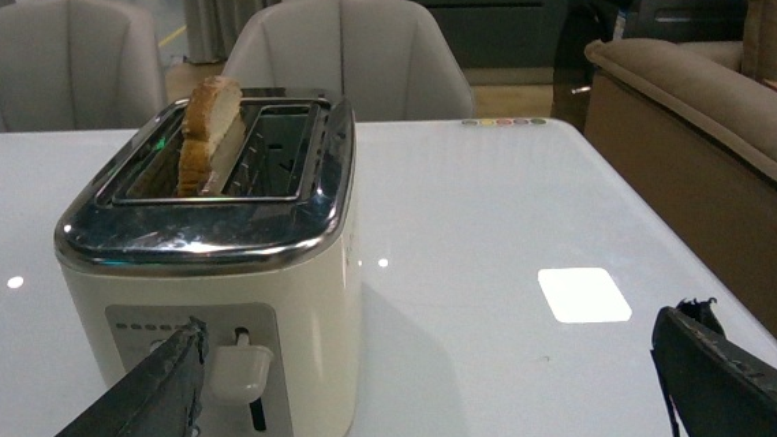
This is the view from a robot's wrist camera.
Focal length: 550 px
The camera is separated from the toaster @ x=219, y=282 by 253 millimetres.
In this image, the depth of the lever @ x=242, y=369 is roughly 253 millimetres.
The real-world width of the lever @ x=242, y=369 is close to 27 millimetres.
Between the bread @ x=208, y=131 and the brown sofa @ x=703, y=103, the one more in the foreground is the bread.
